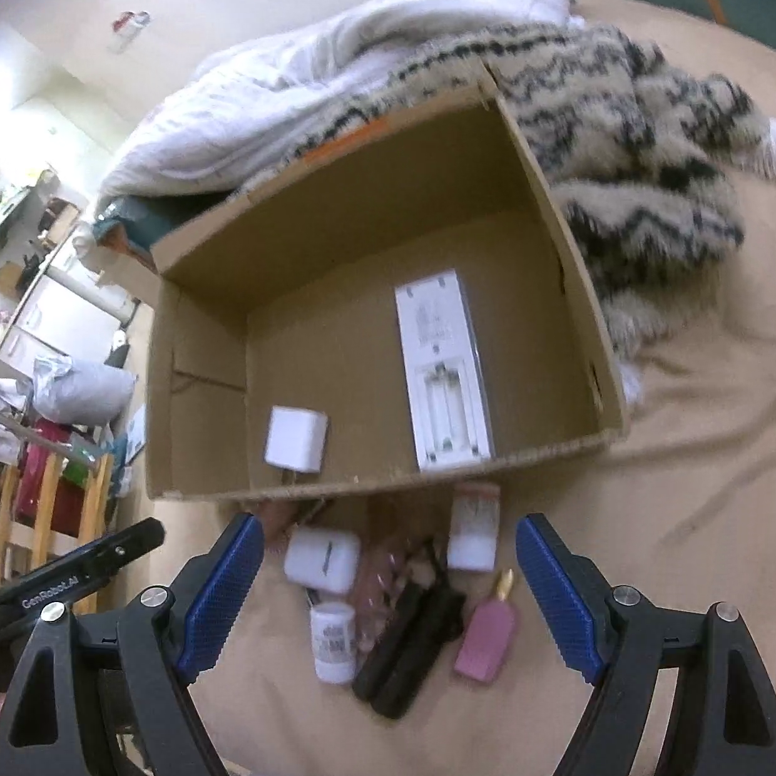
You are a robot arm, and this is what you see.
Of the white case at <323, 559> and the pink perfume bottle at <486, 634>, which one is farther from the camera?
the white case
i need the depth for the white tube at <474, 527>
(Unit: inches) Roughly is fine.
about 8 inches
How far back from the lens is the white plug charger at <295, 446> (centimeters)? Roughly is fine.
about 26 centimeters
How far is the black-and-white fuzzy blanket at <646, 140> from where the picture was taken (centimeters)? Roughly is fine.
about 16 centimeters
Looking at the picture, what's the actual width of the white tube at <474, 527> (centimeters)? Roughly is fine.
about 3 centimeters
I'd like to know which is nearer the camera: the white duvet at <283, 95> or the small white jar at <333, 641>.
the small white jar
